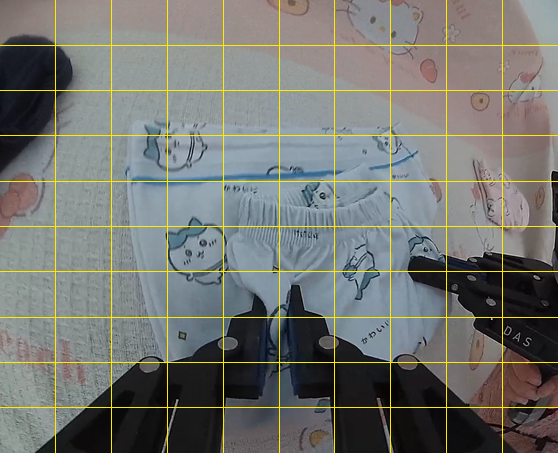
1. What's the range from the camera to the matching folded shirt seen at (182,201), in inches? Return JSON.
{"result_in": 5.4}
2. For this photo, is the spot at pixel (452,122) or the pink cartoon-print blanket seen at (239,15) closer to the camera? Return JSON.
{"result": "pink cartoon-print blanket seen at (239,15)"}
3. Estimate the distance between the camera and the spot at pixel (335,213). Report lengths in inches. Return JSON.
{"result_in": 5.9}
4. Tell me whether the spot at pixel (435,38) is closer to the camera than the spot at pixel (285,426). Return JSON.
{"result": false}
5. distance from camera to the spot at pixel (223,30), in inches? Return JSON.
{"result_in": 8.3}
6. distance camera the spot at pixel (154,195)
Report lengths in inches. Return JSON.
{"result_in": 5.1}
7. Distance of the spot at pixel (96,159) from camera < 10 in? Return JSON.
{"result": true}
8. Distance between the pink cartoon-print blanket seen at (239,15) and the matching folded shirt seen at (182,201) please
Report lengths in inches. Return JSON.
{"result_in": 10.4}
